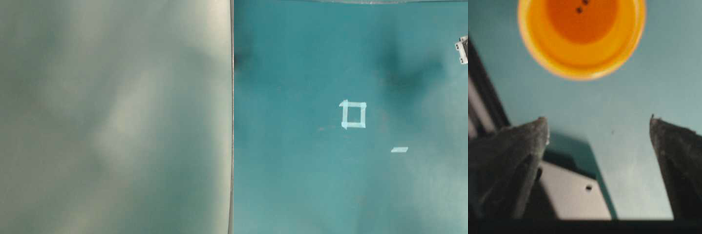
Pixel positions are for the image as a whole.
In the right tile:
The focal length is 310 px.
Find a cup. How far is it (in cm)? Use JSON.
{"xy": [581, 34], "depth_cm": 20.4}
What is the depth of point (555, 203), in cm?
23.6
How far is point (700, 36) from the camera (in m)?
0.221
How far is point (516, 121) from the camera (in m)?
0.232
